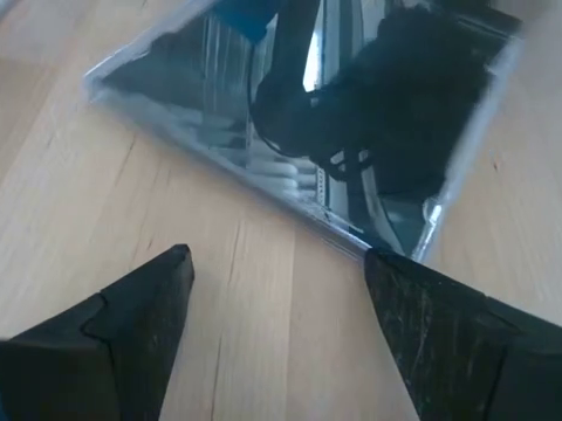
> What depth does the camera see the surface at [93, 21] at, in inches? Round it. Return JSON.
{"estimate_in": 6}
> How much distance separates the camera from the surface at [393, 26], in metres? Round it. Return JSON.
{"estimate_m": 0.16}
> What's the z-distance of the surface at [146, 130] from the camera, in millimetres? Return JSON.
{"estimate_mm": 120}
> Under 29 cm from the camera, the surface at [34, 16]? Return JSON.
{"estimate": true}
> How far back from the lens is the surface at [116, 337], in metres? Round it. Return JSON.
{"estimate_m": 0.06}
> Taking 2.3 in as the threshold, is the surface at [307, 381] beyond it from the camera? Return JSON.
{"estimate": true}
